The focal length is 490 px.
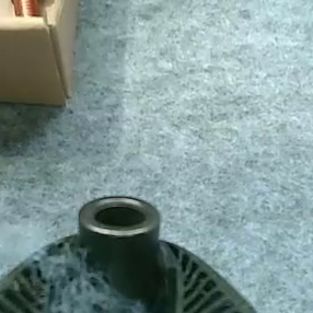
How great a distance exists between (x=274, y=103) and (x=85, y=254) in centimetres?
12.6

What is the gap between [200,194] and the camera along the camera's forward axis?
189 millimetres

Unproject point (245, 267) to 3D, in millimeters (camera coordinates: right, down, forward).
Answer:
(32, 40, 180)

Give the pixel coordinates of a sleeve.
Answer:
[119, 224]

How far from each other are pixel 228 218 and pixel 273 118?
0.05 meters

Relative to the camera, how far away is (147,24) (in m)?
0.22

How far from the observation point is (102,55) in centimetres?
20.9

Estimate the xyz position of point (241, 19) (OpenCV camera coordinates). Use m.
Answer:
(0.037, -0.061, 0.219)

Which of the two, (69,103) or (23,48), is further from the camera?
(69,103)

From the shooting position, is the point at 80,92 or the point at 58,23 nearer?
the point at 58,23

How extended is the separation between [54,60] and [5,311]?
9.7cm

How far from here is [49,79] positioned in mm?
179

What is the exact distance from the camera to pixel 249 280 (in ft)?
0.58

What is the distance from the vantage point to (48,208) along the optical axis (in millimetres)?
184

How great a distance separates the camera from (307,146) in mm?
199

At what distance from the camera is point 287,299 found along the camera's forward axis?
177 millimetres

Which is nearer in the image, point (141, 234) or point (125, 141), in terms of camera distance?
point (141, 234)

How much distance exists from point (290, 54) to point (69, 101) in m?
0.10
